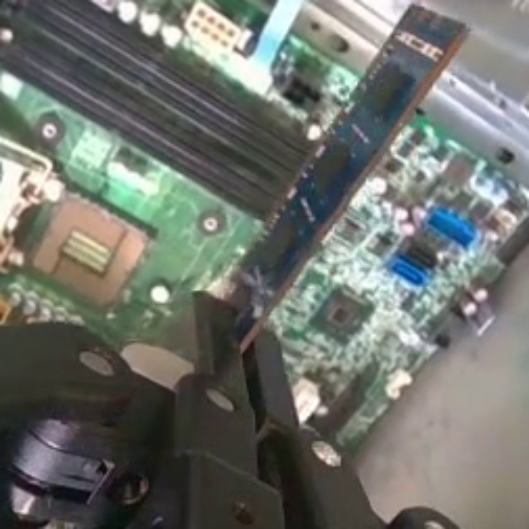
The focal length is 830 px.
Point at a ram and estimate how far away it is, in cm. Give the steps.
Location: (356, 147)
Endpoints: (261, 279), (442, 17)
Apparent size = √((442 - 261)² + (279 - 17)²) = 318 px
Real size ≈ 5.4 cm
Depth = focal length · real size / apparent size = 830 · 5.4 / 318 = 14.1 cm
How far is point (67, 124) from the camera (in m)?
0.328
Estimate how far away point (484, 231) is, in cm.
34.5
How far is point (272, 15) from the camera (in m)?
0.292
